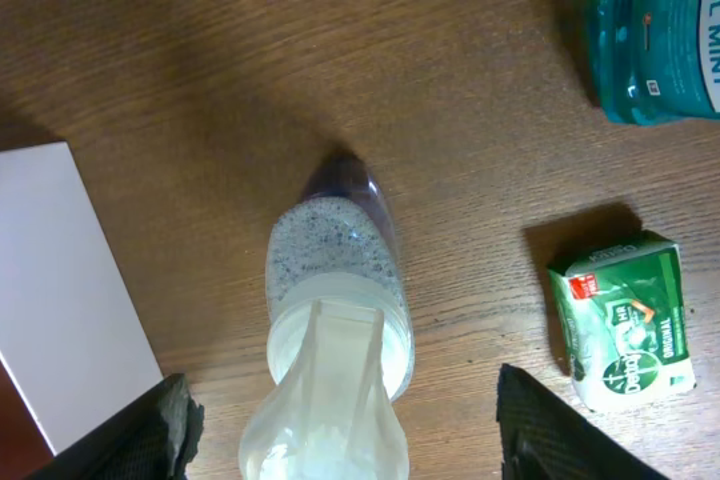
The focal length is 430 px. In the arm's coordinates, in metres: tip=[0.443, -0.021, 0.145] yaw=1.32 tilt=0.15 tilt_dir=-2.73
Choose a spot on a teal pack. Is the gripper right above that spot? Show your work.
Teal pack: at (670, 46)
Where the gripper would land: (325, 397)
Error right in the picture ≈ 0.109 m
Error up in the picture ≈ 0.081 m
Picture right, in the arm's axes = (cos(yaw), sin(yaw)) = (cos(1.32), sin(1.32)) = (0.248, 0.969)
Picture up, in the arm's axes = (-sin(yaw), cos(yaw)) = (-0.969, 0.248)
Move = error right × picture right + error up × picture up = 0.109 × (0.248, 0.969) + 0.081 × (-0.969, 0.248) = (-0.051, 0.126) m
Target = tip + move = (0.443, -0.021) + (-0.051, 0.126) = (0.392, 0.105) m
Length of the move = √((-0.051)² + 0.126²) = 0.136 m
Lined up (within 0.02 m)? 0.136 ≥ 0.02, so no
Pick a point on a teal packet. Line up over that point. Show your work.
Teal packet: at (616, 286)
Where the gripper would land: (325, 397)
Error right in the picture ≈ 0.128 m
Error up in the picture ≈ -0.022 m, ignoring height (the point only appears above the landing spot because of the viewpoint)
Picture right, in the arm's axes = (cos(yaw), sin(yaw)) = (cos(1.32), sin(1.32)) = (0.248, 0.969)
Picture up, in the arm's axes = (-sin(yaw), cos(yaw)) = (-0.969, 0.248)
Move = error right × picture right + error up × picture up = 0.128 × (0.248, 0.969) + (-0.022) × (-0.969, 0.248) = (0.053, 0.119) m
Target = tip + move = (0.443, -0.021) + (0.053, 0.119) = (0.496, 0.098) m
Length of the move = √(0.053² + 0.119²) = 0.130 m
Already lined up (within 0.02 m)? 0.130 ≥ 0.02, so no
